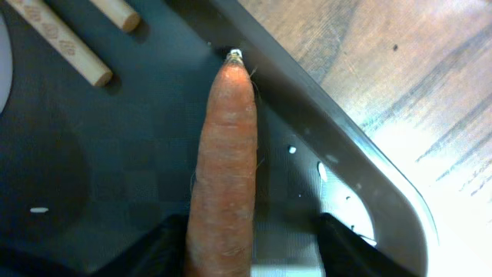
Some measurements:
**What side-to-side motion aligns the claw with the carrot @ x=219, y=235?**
left: 0.3 inches

